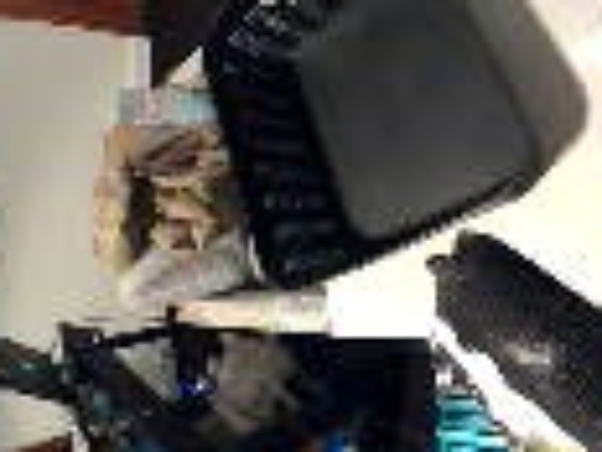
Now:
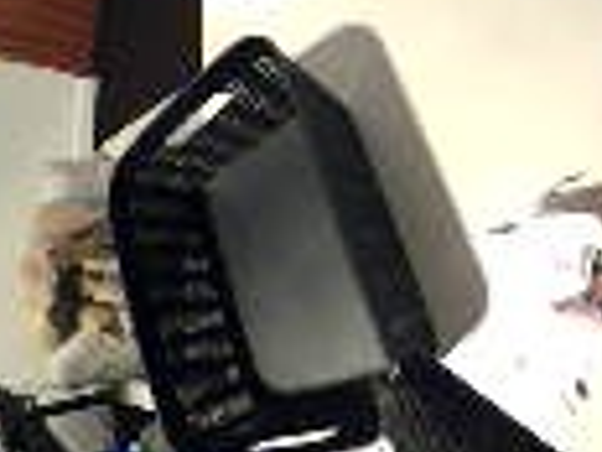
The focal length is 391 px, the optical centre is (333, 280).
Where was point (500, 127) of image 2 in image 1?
out of view
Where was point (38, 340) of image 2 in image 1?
[111, 256]
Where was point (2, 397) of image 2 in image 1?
[69, 332]
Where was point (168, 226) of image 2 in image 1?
[260, 86]
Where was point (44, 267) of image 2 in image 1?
[116, 186]
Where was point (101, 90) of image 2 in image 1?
[153, 46]
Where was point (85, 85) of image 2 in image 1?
[137, 43]
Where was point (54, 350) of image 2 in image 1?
[126, 269]
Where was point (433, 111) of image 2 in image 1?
out of view
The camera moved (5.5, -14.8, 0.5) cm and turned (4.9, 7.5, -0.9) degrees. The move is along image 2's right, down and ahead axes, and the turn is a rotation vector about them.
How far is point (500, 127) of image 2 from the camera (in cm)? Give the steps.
Match in image 1: out of view, so can't triangulate
Depth by eye ≈ 32.9 cm
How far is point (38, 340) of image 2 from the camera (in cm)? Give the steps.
Match in image 1: (111, 256)
Lens distortion: too large to triangulate
Depth by eye ≈ 84.1 cm
